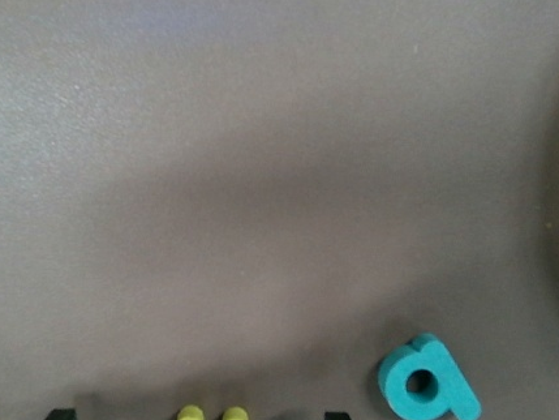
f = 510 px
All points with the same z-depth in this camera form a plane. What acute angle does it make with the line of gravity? about 81 degrees
